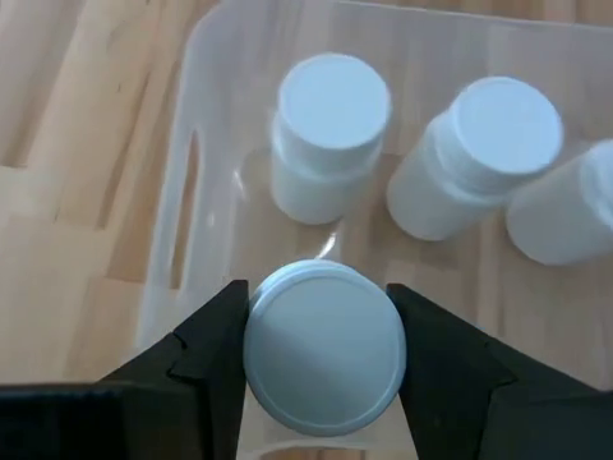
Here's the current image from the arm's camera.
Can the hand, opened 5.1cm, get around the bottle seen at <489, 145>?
Yep
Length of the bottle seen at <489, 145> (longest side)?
Roughly 8.1cm at its longest.
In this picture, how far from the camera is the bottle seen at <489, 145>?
Looks like 14.1cm.
